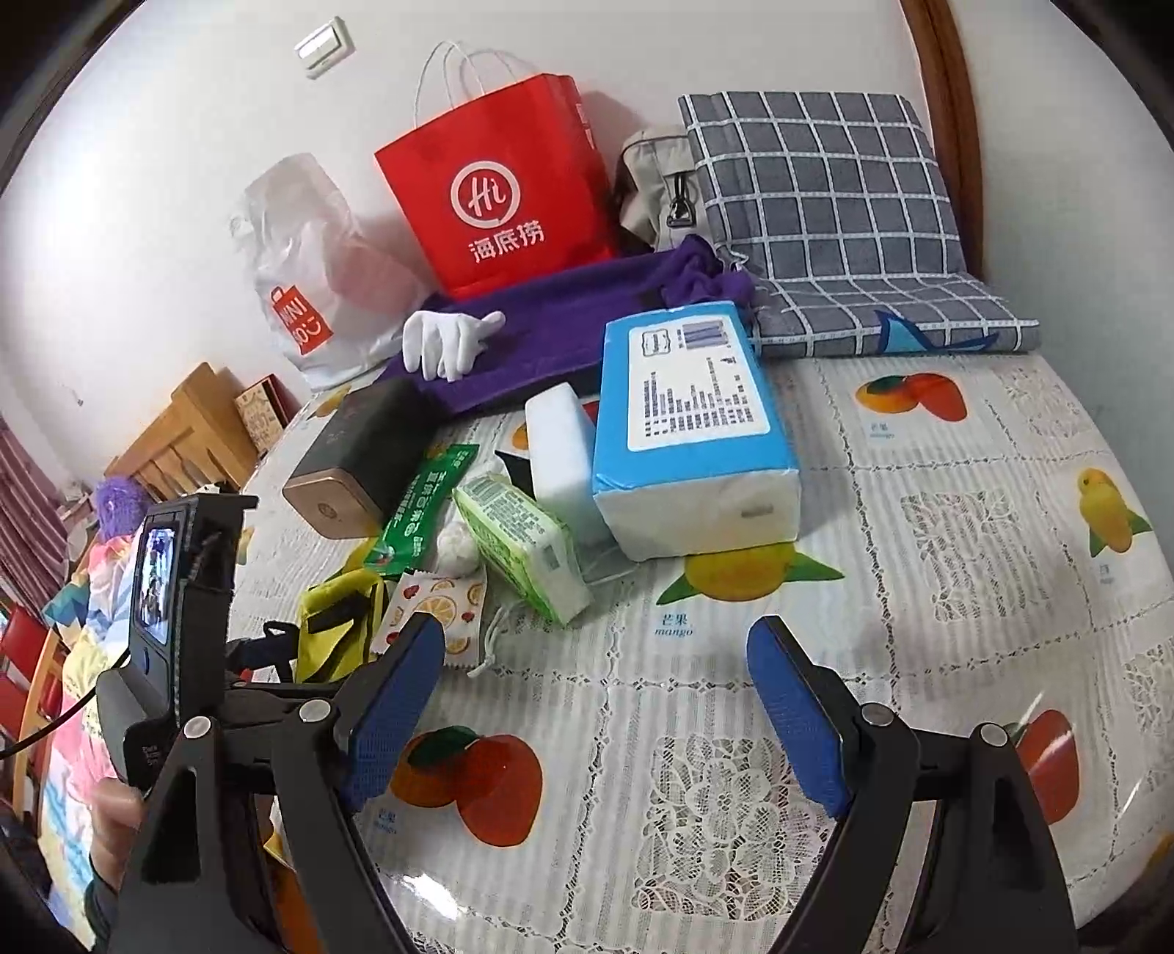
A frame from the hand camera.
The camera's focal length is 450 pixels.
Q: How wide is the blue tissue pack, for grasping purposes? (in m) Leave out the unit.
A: 0.08
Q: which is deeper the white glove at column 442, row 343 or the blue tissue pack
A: white glove
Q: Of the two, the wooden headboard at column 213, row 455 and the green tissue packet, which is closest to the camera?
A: green tissue packet
